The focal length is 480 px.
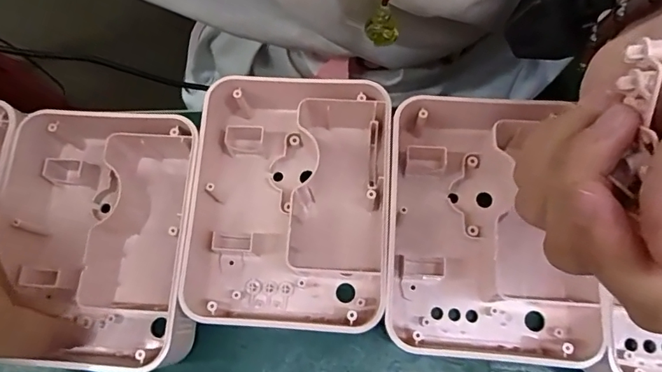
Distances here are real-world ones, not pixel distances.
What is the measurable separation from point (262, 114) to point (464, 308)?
159 millimetres

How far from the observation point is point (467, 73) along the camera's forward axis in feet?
1.271

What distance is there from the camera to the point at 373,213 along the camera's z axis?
0.270 m

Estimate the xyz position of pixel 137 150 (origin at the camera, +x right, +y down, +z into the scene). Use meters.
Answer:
(-0.114, -0.021, 0.285)

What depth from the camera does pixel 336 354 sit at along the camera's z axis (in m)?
0.258

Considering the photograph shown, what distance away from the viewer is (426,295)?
25.8 cm

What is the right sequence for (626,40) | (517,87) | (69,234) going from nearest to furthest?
(626,40), (69,234), (517,87)

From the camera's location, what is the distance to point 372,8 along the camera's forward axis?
24.8 cm

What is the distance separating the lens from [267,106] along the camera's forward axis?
0.289 m

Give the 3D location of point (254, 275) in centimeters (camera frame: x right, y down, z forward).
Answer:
(-4.2, 4.9, 26.5)

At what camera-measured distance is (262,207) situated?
0.277 meters

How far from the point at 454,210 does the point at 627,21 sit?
0.124 metres

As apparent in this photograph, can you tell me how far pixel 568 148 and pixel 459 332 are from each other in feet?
0.475

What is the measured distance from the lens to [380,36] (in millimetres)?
267

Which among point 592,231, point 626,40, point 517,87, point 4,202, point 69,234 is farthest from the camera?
point 517,87

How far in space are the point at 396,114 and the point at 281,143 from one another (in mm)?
73

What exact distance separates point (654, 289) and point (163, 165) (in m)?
0.246

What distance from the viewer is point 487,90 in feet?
1.312

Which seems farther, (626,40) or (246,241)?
(246,241)

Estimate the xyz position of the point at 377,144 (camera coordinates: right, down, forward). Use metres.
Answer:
(0.027, -0.023, 0.277)

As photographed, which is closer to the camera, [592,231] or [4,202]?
[592,231]

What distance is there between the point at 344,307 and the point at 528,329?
9.6 cm

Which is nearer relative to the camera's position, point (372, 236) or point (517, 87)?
point (372, 236)
